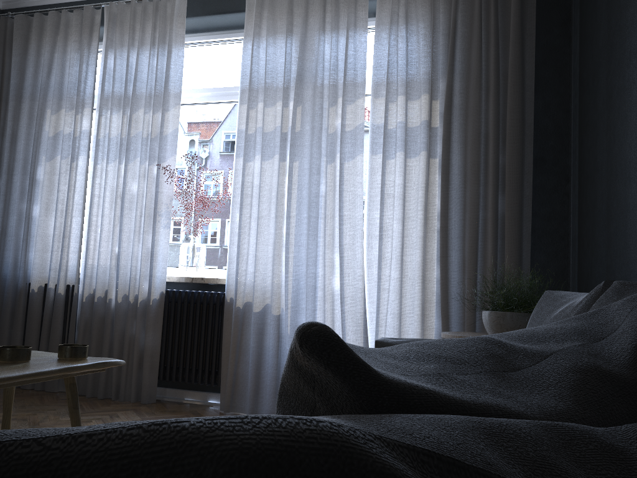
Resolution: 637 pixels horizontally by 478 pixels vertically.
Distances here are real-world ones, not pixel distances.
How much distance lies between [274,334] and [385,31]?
199 cm

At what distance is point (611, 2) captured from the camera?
7.74ft

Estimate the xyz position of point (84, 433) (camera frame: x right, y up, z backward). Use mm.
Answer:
(-97, -77, -229)

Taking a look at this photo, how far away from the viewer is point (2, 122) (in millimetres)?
4169

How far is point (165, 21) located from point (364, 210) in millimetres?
1914

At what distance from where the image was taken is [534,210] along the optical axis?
3.24 meters

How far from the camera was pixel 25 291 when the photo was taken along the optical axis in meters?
3.96

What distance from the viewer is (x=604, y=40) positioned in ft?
8.06

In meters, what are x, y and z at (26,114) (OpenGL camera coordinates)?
(-2.16, 0.98, -4.08)

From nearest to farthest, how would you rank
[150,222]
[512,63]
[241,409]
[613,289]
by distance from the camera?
[613,289] < [512,63] < [241,409] < [150,222]

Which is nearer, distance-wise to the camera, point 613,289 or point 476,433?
point 476,433

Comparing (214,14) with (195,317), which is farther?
(214,14)

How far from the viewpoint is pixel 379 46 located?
342cm

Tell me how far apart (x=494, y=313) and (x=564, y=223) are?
4.01 feet

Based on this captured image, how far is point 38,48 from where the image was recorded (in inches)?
163

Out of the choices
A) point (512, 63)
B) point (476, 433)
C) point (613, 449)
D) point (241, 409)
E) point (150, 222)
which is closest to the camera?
point (476, 433)

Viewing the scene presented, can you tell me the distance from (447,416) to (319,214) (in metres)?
3.06

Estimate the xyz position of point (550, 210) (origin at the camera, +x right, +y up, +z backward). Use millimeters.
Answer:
(1351, 216, -3217)

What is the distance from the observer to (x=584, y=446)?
0.35 metres

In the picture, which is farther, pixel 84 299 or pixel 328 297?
pixel 84 299

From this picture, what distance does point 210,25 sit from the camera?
4.12 meters

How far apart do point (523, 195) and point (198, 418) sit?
3.11m

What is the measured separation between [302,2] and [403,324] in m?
2.16
